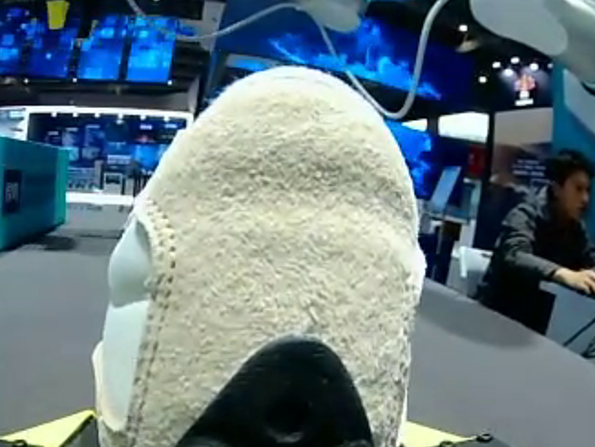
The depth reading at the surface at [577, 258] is 4.2 ft.
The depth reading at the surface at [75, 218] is 2.3 ft.
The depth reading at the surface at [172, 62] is 16.6 ft.
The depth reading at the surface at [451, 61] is 10.7 ft.
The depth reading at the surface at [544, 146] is 12.5 ft.
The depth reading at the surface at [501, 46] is 14.6 ft.
